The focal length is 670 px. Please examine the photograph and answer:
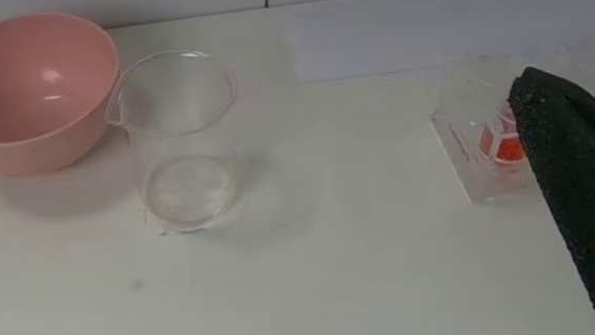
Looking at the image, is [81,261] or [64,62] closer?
[81,261]

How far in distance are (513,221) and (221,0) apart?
1.076ft

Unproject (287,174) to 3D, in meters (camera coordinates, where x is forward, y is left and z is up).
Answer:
(0.509, 0.009, -0.005)

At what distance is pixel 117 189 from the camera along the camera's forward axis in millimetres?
497

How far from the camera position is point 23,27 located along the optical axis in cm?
52.2

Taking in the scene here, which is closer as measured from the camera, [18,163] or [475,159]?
[18,163]

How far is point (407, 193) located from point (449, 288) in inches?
2.96

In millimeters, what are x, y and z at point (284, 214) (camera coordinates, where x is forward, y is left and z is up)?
(487, 11, -33)

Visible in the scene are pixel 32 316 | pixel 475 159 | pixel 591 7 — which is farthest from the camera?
pixel 591 7

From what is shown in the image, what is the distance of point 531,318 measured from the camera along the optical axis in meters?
0.448

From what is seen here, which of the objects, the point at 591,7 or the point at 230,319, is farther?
the point at 591,7

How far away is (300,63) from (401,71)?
84 mm

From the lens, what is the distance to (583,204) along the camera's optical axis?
4.20 inches

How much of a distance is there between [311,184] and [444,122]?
0.120m

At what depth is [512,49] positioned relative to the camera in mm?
594

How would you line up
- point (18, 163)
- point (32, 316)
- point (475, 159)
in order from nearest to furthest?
point (32, 316), point (18, 163), point (475, 159)

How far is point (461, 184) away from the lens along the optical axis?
20.02 inches

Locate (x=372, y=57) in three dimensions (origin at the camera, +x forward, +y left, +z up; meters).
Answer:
(0.585, -0.062, 0.094)

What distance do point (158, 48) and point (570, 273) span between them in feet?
1.192

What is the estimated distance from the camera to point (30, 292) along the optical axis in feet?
1.448

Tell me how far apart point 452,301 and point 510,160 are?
0.372ft

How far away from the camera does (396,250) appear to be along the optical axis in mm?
473

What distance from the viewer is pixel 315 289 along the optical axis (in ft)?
1.485
